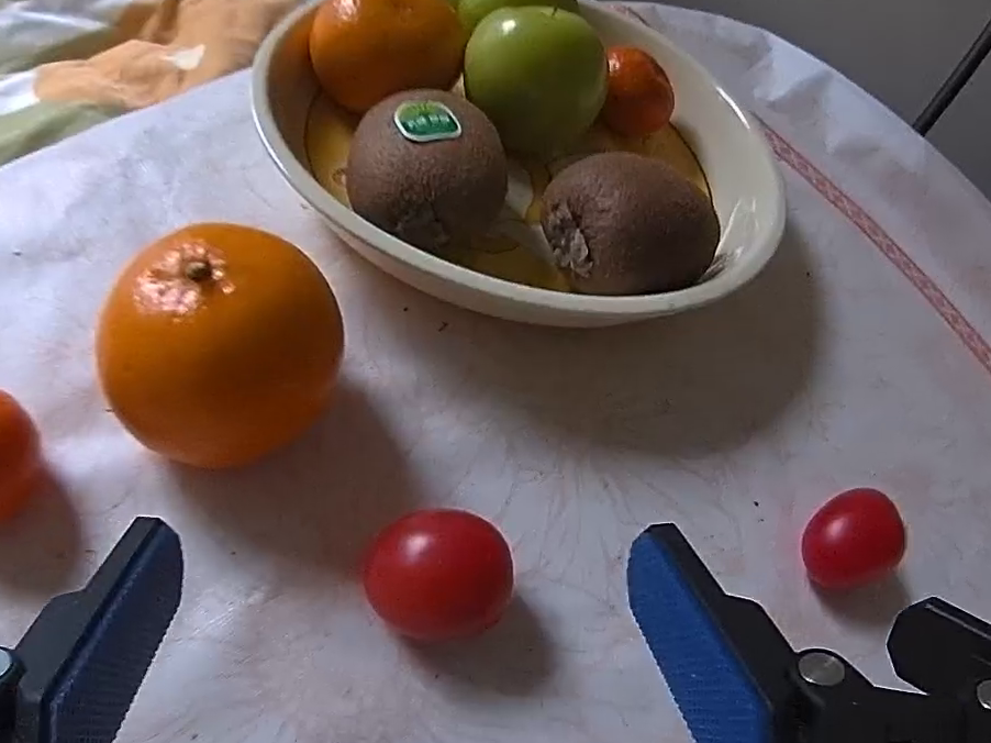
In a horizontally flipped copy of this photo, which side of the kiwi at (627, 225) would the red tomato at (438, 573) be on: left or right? right
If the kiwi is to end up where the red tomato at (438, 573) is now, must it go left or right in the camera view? left
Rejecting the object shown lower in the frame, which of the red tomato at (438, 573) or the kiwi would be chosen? the kiwi
